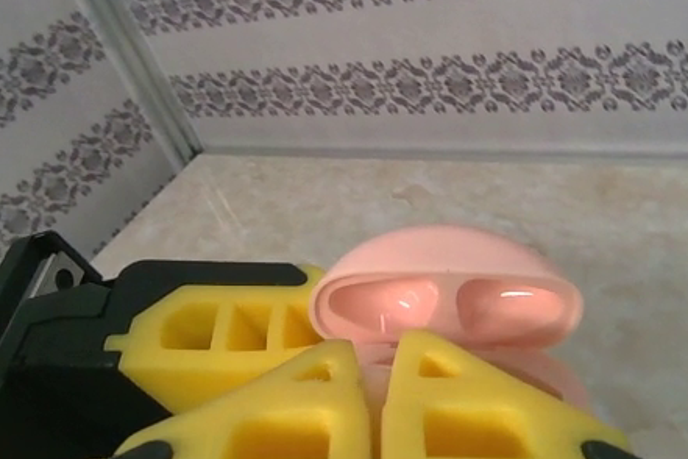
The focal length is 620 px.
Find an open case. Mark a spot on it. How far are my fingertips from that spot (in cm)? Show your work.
Where the fingertips would meet: pixel (378, 374), depth ≈ 9.3 cm
Open case: pixel (445, 308), depth ≈ 10.7 cm
Forward = object depth - fingertip depth = 10.7 - 9.3 = 1.4 cm
Right of the fingertips ≈ 1.2 cm
Down from the fingertips ≈ -0.7 cm
Straight-line distance = sqrt(forward^2 + right^2 + down^2) = sqrt(1.4^2 + 1.2^2 + (-0.7)^2) = 2.0 cm
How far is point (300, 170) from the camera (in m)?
0.745
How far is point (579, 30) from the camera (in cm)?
55.4
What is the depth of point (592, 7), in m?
0.536
